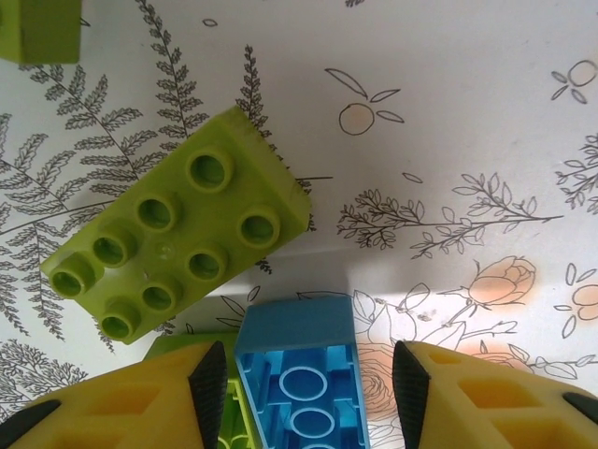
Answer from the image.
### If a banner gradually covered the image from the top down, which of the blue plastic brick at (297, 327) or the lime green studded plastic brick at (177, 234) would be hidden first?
the lime green studded plastic brick

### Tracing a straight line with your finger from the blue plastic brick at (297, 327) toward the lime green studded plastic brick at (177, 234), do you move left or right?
left

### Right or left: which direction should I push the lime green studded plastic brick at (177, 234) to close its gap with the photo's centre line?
right

